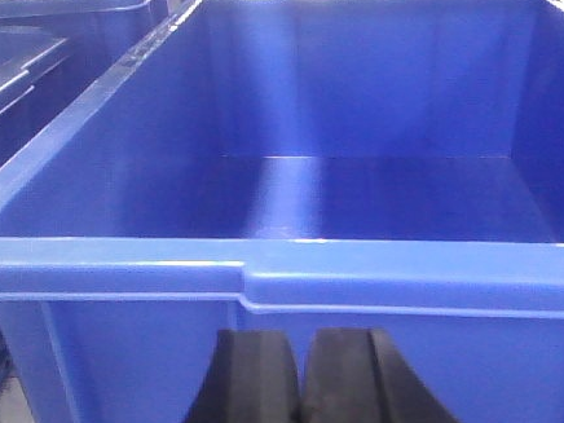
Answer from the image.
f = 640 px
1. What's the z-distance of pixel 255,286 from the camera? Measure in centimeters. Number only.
21
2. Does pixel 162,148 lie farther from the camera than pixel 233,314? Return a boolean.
True
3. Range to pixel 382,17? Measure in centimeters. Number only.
62
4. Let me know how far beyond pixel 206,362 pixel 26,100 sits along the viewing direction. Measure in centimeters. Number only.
20
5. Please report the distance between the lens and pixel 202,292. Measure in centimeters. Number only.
22
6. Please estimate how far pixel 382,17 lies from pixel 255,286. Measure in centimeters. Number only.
47
